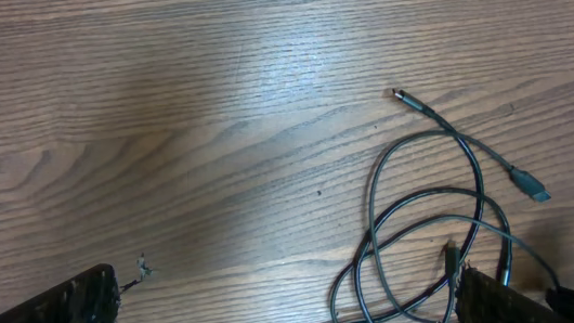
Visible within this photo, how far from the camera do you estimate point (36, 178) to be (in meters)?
0.264

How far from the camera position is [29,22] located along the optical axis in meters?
0.246

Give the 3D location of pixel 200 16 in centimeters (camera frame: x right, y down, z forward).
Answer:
(-6.4, -10.7, 26.0)

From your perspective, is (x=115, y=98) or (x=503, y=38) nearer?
(x=115, y=98)

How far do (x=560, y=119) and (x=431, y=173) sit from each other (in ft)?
0.436

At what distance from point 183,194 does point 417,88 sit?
21.0cm

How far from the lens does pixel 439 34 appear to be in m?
0.286

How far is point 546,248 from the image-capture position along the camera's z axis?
336mm

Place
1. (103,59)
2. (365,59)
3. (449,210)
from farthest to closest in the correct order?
(449,210) → (365,59) → (103,59)

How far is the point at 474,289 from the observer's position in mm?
86

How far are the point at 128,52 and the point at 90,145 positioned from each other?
7.5 cm

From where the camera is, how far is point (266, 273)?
30.1 cm

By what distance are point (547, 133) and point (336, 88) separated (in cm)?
20.4

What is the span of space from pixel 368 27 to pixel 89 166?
24.1 cm

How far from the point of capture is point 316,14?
0.890 feet

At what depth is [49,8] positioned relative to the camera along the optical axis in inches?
9.71

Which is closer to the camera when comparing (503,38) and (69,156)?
(69,156)

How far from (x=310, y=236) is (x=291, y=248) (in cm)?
1.9

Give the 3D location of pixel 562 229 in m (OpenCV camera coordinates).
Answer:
(0.268, 0.066, 0.335)

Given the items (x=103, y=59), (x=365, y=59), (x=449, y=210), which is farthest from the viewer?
(x=449, y=210)

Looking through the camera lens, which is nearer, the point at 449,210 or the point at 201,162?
the point at 201,162

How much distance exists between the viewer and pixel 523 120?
0.310m

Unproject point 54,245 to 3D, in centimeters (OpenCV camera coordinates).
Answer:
(-18.0, 6.5, 27.3)
